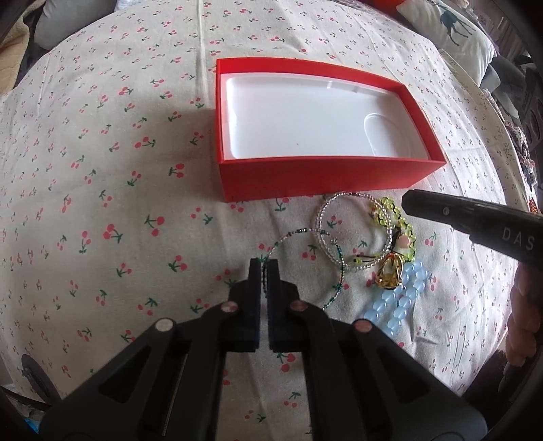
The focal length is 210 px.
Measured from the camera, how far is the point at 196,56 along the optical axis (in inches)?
7.12

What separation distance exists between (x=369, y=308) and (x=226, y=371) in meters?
0.112

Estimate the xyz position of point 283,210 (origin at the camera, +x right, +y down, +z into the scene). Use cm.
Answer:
(1.5, -0.3, 15.0)

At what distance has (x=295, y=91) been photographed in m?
0.139

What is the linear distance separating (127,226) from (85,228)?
43mm

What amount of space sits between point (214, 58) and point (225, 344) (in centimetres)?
25.1

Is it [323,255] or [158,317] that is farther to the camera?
[323,255]

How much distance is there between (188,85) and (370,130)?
171 millimetres

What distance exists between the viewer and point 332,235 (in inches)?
5.79

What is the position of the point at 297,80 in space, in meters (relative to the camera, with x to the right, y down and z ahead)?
(0.027, -0.104, 0.139)

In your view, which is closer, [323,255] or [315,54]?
[323,255]

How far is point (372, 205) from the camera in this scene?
159 millimetres

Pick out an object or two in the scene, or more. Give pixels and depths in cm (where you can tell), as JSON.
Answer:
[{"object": "deer-print pillow", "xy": [455, 30]}, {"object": "thin green-and-clear beaded bracelet", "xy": [305, 267]}, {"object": "open red cardboard box", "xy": [325, 176], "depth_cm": 12.4}]

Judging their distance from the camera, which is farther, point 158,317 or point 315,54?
point 315,54

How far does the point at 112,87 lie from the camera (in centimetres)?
15.7

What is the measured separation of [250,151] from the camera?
0.120 meters

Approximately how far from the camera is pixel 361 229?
0.494ft

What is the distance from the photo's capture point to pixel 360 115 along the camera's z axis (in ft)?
0.475
